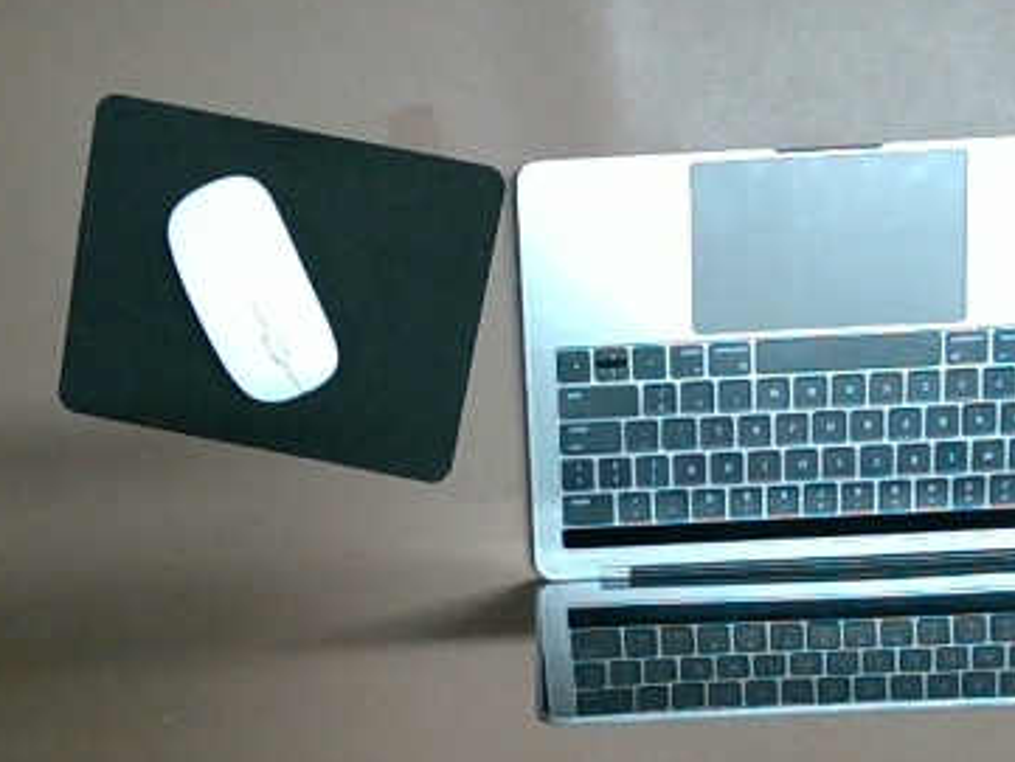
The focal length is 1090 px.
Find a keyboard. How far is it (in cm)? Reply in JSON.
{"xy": [917, 428], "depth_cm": 54.3}
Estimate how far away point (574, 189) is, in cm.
52.8
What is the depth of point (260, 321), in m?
0.525
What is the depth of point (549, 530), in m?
0.557
